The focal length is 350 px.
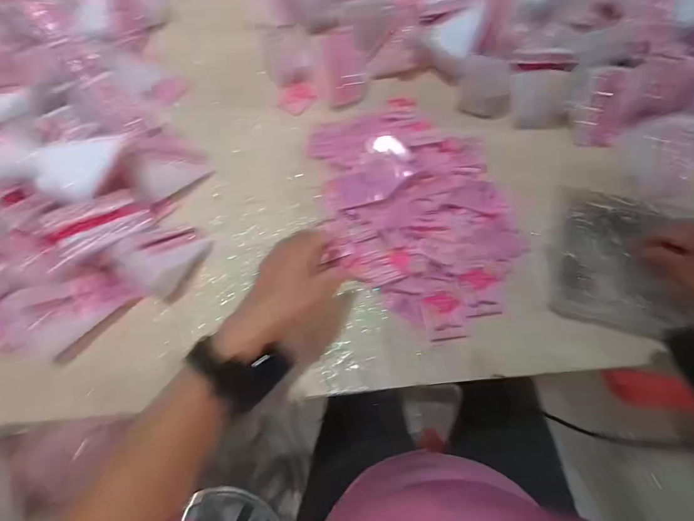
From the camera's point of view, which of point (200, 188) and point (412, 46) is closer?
point (200, 188)

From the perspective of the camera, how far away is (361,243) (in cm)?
41.8

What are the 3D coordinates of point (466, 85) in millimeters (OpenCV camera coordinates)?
(171, -250, 502)

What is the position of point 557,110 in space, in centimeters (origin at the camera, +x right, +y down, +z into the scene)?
(28.9, -20.6, 48.1)

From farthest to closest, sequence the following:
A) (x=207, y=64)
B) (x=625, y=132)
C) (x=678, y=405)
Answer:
(x=207, y=64), (x=625, y=132), (x=678, y=405)

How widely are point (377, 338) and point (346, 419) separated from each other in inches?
11.76

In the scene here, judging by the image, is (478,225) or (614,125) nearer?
(478,225)

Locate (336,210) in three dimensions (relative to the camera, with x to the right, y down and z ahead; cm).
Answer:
(-1.3, -6.3, 43.9)

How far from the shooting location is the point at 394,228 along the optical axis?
0.41 meters

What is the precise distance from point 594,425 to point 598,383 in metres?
0.07

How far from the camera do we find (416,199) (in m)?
0.43

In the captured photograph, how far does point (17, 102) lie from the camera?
1.396 feet

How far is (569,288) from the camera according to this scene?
0.40m

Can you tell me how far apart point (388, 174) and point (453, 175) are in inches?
3.30

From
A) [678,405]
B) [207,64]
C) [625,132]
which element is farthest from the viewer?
[207,64]

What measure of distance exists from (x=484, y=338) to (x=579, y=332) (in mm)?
110

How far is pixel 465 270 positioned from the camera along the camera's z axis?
1.320ft

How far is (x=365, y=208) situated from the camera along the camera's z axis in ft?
1.40

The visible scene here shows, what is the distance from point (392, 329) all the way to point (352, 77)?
1.218ft

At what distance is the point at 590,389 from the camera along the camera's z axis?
0.58 m

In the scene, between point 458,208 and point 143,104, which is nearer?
point 458,208

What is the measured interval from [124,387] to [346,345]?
0.24 m

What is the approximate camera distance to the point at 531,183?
1.685ft
